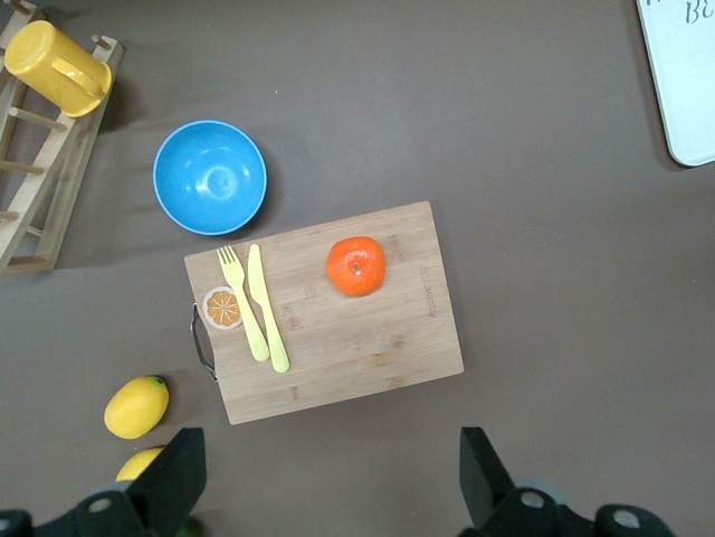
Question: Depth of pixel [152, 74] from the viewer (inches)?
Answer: 21.8 in, roughly.

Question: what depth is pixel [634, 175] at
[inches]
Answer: Pixel [634, 175] sits about 22.8 in away.

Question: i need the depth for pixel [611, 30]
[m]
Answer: Roughly 0.561 m from the viewpoint.

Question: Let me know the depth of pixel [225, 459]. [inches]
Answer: Estimated at 23.8 in.

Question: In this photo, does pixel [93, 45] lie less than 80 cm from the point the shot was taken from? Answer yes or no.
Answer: yes

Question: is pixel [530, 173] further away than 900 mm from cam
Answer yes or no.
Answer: no

